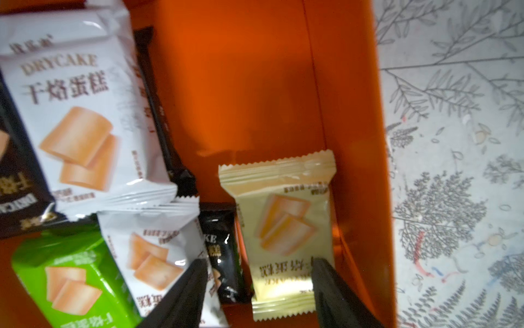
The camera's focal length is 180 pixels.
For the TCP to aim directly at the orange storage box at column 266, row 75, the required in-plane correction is 3 millimetres to the right and 83 millimetres up.
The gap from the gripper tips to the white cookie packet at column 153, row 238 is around 54 millimetres.
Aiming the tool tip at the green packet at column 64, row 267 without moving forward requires 99 millimetres to the left and 3 millimetres up.
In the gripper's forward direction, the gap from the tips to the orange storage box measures 46 millimetres.
